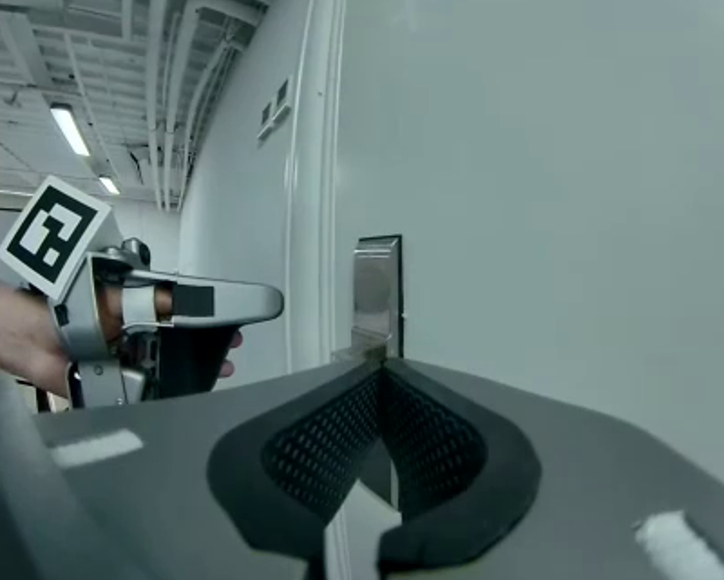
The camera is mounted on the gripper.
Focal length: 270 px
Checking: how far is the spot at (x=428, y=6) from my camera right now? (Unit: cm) It's about 19.1 cm away.
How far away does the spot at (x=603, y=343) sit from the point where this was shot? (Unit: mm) Its depth is about 131 mm.
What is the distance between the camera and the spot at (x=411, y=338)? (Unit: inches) Around 10.3 in.
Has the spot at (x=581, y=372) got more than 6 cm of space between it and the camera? yes
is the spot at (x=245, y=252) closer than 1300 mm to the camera yes
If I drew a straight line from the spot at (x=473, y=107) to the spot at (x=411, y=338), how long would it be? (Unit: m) Roughly 0.215 m in a straight line.
